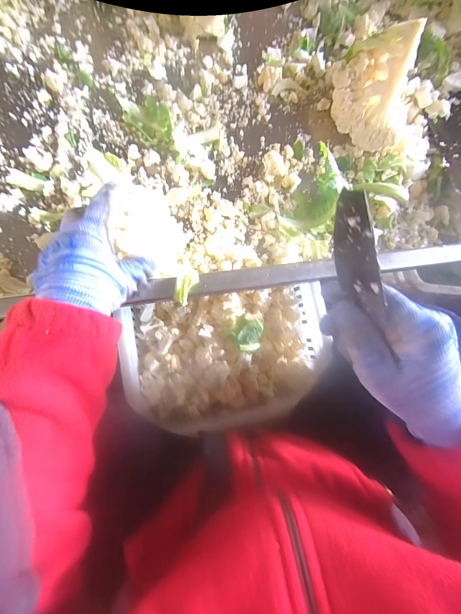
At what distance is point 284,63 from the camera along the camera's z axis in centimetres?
36.9

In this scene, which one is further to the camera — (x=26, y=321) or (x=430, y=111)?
(x=430, y=111)

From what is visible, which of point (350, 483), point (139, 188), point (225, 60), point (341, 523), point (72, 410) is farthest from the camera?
point (225, 60)

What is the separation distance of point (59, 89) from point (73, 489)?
1.416ft

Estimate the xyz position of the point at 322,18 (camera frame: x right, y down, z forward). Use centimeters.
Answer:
(12.8, -40.3, 37.8)

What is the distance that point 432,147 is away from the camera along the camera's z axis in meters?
0.368

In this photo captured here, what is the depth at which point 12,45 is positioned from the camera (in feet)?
1.081

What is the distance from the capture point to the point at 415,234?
367mm

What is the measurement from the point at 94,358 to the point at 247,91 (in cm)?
38.7

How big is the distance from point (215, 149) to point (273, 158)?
0.078 m

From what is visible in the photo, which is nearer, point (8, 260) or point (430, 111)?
point (8, 260)

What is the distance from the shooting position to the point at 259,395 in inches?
19.31

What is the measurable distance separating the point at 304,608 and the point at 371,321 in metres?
0.169

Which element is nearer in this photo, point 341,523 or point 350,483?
point 341,523

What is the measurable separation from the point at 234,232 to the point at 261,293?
0.560 ft

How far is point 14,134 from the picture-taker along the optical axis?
12.64 inches

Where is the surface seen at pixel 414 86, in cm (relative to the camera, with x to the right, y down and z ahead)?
(25.3, -30.3, 37.1)

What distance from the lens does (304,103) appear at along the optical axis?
14.67 inches

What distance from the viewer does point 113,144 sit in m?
0.336

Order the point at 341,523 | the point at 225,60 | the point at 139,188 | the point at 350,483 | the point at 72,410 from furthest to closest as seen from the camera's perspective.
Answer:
the point at 225,60 → the point at 139,188 → the point at 350,483 → the point at 72,410 → the point at 341,523

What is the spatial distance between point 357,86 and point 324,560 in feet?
1.528

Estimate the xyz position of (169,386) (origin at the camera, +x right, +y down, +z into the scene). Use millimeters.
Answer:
(-106, 139, 472)

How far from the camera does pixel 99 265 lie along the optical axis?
0.218 m
